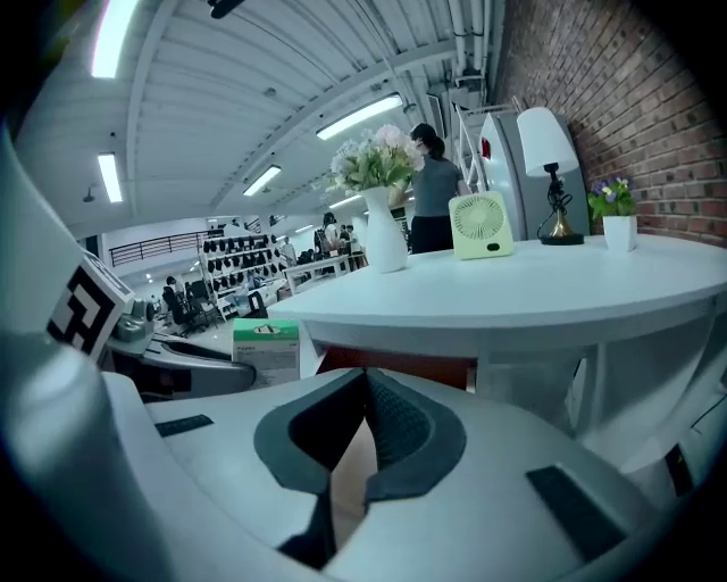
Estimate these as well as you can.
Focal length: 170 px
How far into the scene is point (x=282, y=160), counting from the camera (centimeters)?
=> 268.1 cm
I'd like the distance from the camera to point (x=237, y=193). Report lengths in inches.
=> 120.4 in
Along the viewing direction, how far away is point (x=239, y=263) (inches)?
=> 142.8 in
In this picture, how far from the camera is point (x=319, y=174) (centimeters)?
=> 367.9 cm
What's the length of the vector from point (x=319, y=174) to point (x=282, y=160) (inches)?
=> 45.3 in
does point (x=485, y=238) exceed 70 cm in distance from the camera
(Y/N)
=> N
